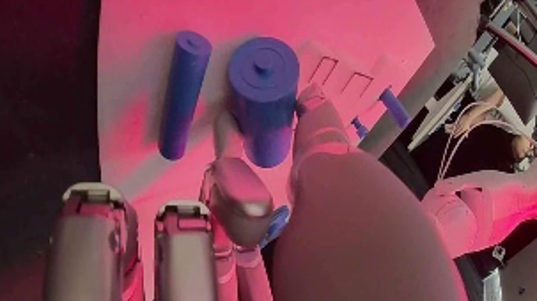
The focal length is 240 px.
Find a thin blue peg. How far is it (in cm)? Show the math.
Location: (183, 92)
Edges: (168, 160), (196, 33)
Span in pixels = sqrt((196 - 168)^2 + (160 - 33)^2) = 130 px
Real span ≈ 4.8 cm
Depth = focal length * real span / span in pixels = 240 * 4.8 / 130 = 8.9 cm
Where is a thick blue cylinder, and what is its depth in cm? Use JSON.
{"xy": [264, 92], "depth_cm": 10.5}
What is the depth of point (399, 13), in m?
0.167
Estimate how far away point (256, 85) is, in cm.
10.5
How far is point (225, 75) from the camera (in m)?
0.113
